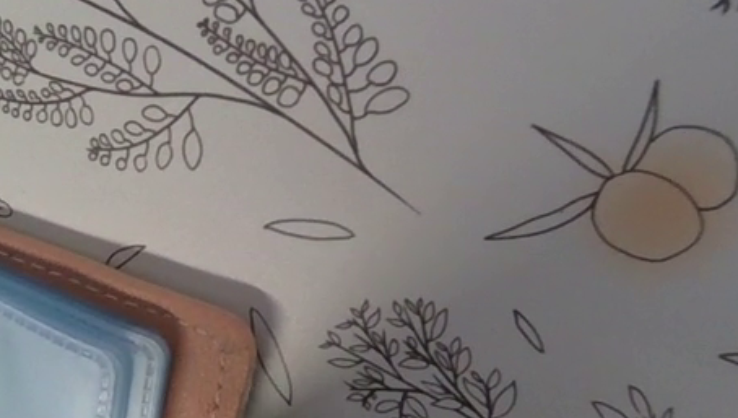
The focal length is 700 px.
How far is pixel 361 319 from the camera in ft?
0.282

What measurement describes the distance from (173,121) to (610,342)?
0.057 metres

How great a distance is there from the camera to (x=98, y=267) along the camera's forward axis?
0.092 metres

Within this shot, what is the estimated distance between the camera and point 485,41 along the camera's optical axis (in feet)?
0.245

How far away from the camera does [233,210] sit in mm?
86

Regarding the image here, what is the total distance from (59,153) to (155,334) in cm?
2.7

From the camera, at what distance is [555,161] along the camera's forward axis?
0.077 metres

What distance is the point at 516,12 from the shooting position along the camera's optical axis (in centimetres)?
7.3

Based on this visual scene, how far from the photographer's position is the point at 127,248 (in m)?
0.090

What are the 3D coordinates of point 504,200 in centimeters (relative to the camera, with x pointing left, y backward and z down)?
(-1.4, -7.9, -0.1)

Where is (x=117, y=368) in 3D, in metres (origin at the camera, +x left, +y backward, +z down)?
(0.032, -0.086, 0.021)

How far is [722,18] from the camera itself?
0.230 ft

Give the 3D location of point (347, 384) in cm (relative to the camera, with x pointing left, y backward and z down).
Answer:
(0.3, -8.9, 2.3)

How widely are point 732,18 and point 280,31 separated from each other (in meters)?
0.045

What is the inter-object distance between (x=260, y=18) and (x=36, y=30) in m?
0.030

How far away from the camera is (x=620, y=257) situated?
78 millimetres
